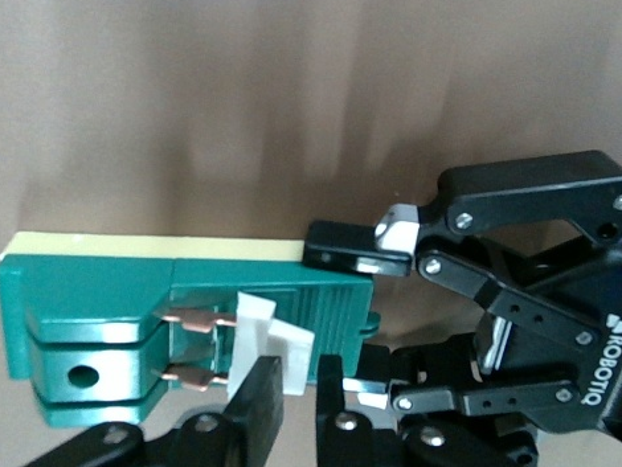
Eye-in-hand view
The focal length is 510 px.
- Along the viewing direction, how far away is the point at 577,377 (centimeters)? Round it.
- 18 centimeters.
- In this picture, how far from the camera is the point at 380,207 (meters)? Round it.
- 0.19 meters.
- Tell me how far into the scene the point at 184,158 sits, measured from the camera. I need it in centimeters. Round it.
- 17 centimeters.
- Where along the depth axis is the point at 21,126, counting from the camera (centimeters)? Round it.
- 16 centimeters.
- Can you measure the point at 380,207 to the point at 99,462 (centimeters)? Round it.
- 12 centimeters.
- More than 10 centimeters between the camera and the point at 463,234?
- Yes.
